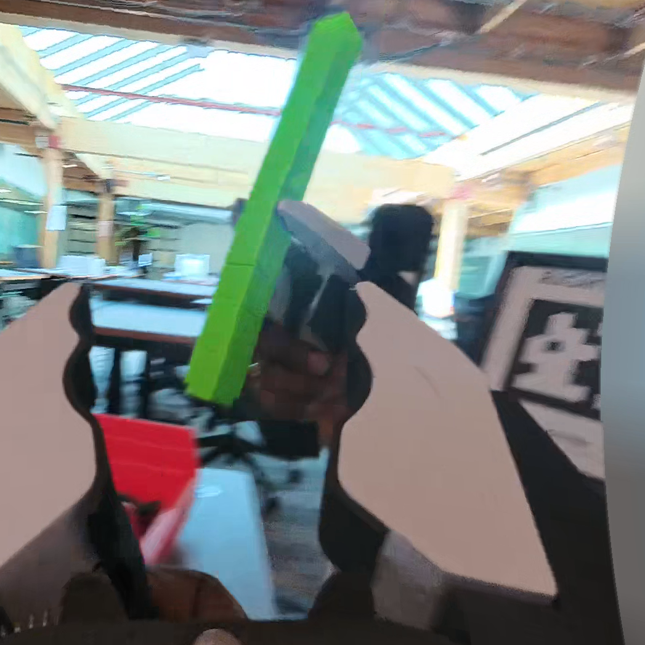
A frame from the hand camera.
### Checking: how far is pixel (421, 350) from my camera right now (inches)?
That's 4.1 in.

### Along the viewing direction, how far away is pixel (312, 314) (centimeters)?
Roughly 24.6 cm from the viewpoint.

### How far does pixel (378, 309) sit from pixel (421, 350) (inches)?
Close to 0.6 in.

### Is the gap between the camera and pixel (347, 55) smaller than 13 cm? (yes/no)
No.

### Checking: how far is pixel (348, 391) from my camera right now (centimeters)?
11.0 cm from the camera.

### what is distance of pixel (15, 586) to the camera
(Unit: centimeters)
5.6 cm.

